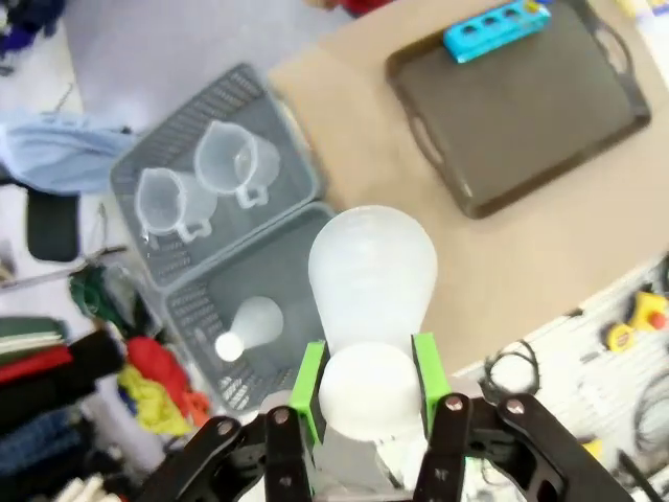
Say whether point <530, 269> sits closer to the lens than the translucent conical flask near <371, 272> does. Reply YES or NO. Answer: NO
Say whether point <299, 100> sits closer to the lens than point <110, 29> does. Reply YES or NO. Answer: YES
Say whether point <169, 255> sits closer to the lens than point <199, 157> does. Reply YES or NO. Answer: NO
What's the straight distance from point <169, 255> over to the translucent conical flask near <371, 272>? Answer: 52.2 centimeters
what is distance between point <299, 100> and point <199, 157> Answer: 19.2 centimeters
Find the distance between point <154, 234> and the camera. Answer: 58.8 centimeters
